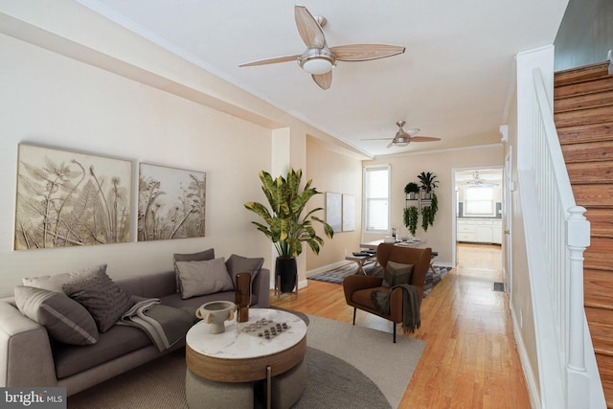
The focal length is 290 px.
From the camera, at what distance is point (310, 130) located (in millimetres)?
5277

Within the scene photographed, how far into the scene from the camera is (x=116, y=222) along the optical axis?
117 inches

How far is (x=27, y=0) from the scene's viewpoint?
2.13 meters

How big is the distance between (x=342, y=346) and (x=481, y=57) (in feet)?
10.9

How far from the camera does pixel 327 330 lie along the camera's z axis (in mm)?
3268

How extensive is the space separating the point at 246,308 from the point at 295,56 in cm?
208

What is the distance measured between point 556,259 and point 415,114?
12.1 ft

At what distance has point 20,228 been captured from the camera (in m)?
2.36

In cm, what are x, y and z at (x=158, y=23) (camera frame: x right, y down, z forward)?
(-133, -162, 260)

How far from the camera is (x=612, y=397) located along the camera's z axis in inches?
58.9

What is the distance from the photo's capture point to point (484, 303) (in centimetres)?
430

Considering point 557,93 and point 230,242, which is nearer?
point 557,93

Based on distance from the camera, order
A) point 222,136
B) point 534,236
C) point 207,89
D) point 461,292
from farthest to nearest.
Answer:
point 461,292 > point 222,136 > point 207,89 > point 534,236

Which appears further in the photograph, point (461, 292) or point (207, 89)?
point (461, 292)

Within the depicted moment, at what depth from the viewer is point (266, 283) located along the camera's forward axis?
3.39 m

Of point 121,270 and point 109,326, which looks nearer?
point 109,326

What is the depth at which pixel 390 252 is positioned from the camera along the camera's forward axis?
3680mm

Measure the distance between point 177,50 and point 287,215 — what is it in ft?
7.94

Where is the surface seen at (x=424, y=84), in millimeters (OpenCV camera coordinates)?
(1499, -1517, 3684)

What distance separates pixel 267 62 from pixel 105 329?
7.97 feet

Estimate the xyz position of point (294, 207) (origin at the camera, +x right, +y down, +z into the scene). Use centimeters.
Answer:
(-18, 4, 425)

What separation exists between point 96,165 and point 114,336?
1.63m

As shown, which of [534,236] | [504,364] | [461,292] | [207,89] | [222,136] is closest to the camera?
[534,236]
